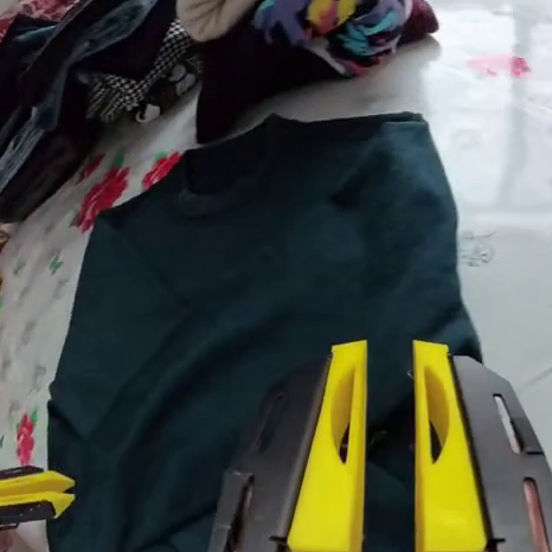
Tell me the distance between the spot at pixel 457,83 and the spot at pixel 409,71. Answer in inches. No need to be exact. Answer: It comes to 3in.
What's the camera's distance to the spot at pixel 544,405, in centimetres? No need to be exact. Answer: Close to 16cm.
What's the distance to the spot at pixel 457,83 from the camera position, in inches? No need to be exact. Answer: It's 14in away.
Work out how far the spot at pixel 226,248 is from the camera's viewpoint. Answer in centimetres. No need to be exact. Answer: The camera is 35cm from the spot at pixel 226,248.
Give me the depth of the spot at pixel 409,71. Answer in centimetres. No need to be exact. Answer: 39cm.
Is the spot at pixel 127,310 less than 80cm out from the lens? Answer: Yes.
